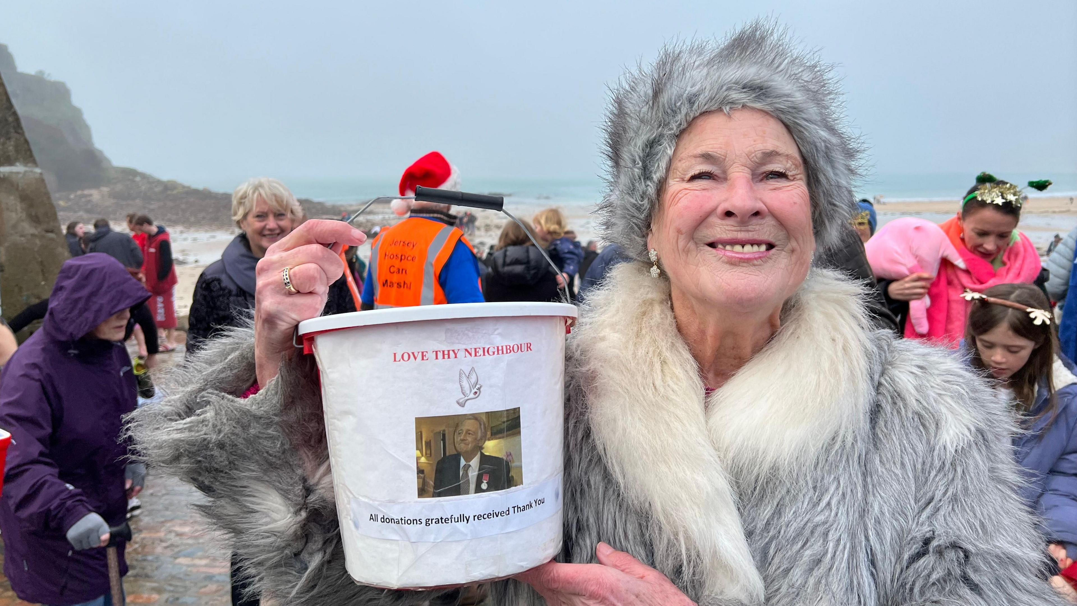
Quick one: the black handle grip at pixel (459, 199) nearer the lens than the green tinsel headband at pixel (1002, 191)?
yes
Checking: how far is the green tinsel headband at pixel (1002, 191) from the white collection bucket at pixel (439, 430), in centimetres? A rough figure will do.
162 cm
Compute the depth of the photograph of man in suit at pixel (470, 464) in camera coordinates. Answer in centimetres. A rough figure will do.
64 cm
